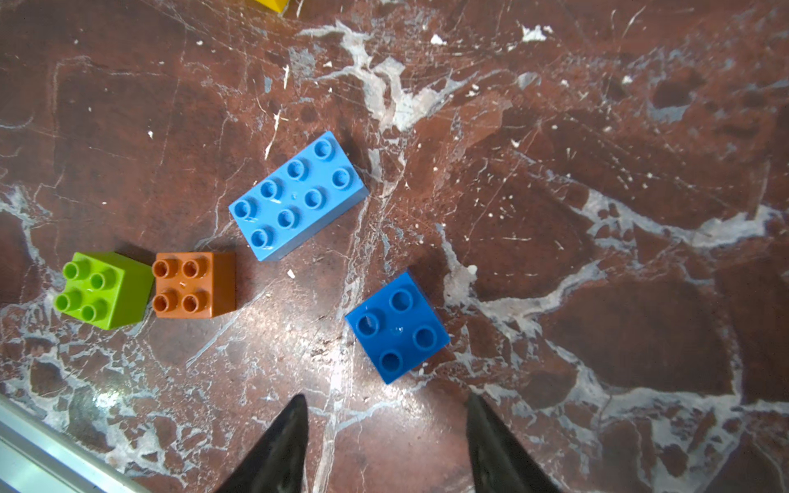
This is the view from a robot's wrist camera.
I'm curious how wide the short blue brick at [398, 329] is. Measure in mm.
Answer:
~32 mm
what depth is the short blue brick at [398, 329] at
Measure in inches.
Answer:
~4.5 in
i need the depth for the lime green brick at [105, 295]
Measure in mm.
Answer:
~149 mm
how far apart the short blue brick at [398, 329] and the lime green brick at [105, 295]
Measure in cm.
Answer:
~16.0 cm
